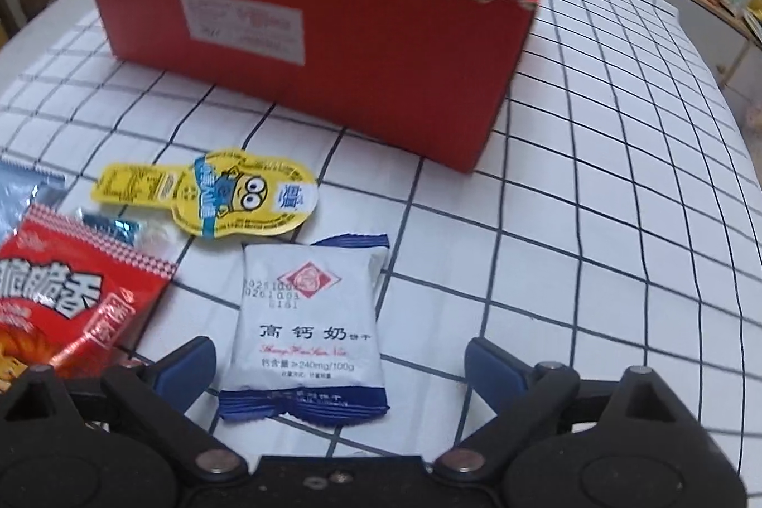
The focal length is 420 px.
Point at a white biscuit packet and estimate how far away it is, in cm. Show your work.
Pixel: (309, 328)
Edge pixels: (302, 419), (312, 245)
Span in pixels = √((312 − 302)² + (419 − 245)²) = 174 px
Physical span ≈ 7.0 cm
Depth = focal length × physical span / span in pixels = 420 × 7.0 / 174 = 16.9 cm
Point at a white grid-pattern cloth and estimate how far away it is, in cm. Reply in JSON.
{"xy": [602, 256], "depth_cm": 19.3}
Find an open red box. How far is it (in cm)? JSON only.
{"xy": [318, 44], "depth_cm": 18.4}
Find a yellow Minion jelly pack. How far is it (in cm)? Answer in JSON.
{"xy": [223, 194], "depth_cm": 19.4}
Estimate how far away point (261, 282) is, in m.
0.164
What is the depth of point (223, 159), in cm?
20.4
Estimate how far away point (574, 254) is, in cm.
19.3
